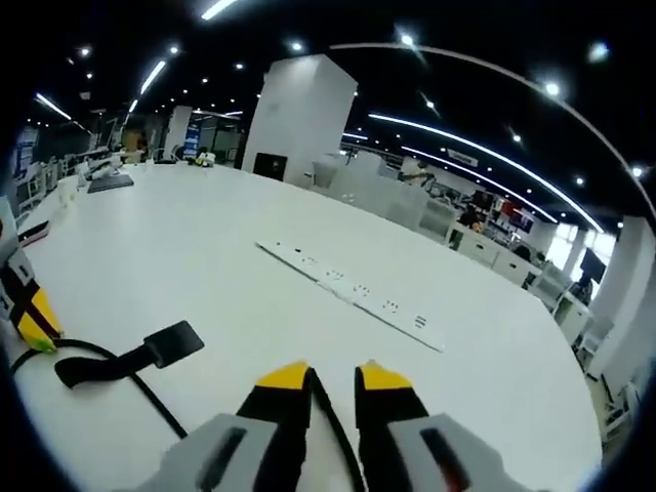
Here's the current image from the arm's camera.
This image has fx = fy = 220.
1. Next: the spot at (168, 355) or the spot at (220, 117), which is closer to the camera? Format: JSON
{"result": "spot at (168, 355)"}
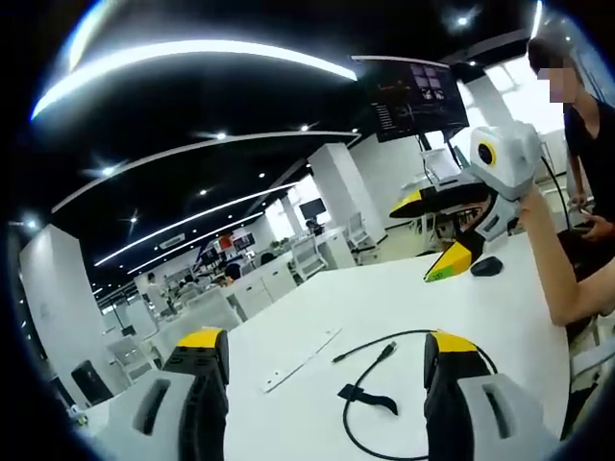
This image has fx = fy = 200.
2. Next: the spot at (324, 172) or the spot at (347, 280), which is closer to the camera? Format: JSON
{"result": "spot at (347, 280)"}
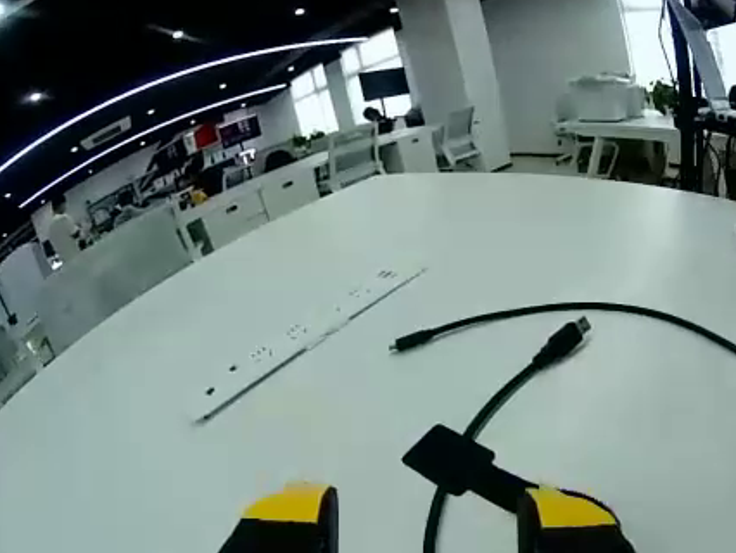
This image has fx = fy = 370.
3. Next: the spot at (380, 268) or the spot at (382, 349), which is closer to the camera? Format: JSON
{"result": "spot at (382, 349)"}
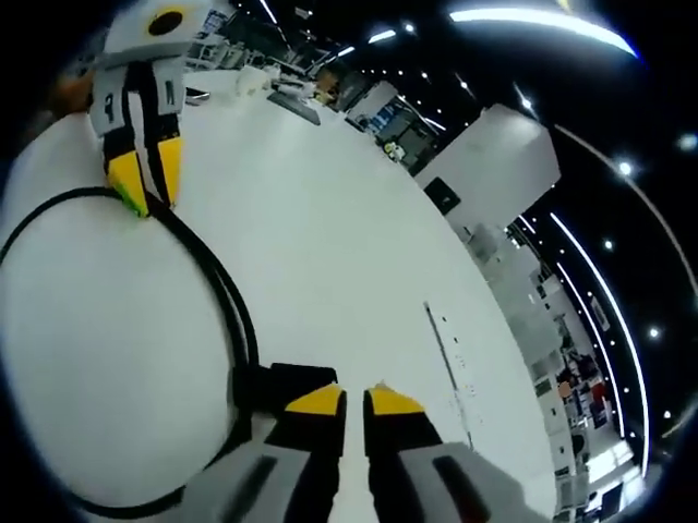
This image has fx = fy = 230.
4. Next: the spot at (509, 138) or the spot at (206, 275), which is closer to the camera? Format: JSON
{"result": "spot at (206, 275)"}
